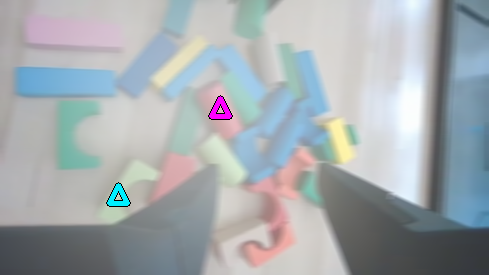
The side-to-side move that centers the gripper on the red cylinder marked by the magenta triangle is 3.5 cm left.
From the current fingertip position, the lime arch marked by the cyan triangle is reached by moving 12.6 cm left, 7.2 cm down and 9.7 cm forward.
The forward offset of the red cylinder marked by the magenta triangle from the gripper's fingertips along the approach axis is 16.1 cm.
